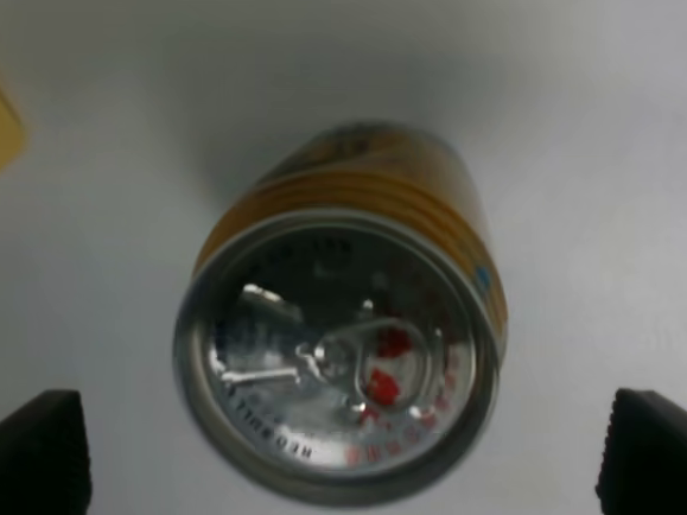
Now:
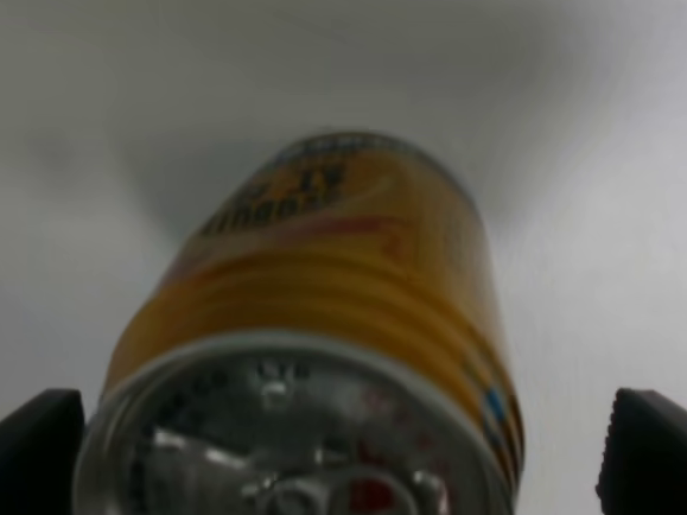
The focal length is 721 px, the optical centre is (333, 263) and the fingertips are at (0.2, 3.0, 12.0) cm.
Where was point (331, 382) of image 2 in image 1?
[366, 253]
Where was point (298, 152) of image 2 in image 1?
[332, 133]
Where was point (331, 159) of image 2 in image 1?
[356, 137]
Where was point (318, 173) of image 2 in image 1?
[347, 145]
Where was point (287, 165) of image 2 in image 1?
[324, 140]
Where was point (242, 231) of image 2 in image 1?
[293, 173]
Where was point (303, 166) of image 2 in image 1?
[335, 141]
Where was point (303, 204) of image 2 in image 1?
[338, 158]
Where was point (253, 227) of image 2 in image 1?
[301, 170]
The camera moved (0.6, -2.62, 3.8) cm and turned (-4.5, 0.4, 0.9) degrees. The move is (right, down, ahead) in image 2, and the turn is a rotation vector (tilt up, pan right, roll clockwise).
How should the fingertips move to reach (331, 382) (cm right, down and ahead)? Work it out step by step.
Match in image 1: (366, 253)
Lens distortion: small
Corrected for the turn = (366, 253) rotated by (4.5, -0.4, -0.9) degrees = (360, 196)
Shift in y = 196 - 382 = -186 px
Pixels from centre = 196 - 263 = -67 px
Depth = (focal length · move down - pixels from centre · move ahead) / shift = (721 · (-2.62) - (-67) · 3.8) / (-186) = (-1889.02 - (-254.6)) / (-186) = -1634.42 / (-186) = 8.8 cm
Right of the camera = (x - centre x) · depth / focal length = (331 - 333) · 8.8 / 721 = 0.0 cm
Down from the camera = (y - centre y) · depth / focal length = (382 - 263) · 8.8 / 721 = 1.5 cm
From the fingertips = (right, down, depth) - fingertips = (0.0, 1.5, 8.8) - (0.2, 3.0, 12.0) = (-0.2, -1.5, -3.2) cm
Would closing now pinch that exact spot? no
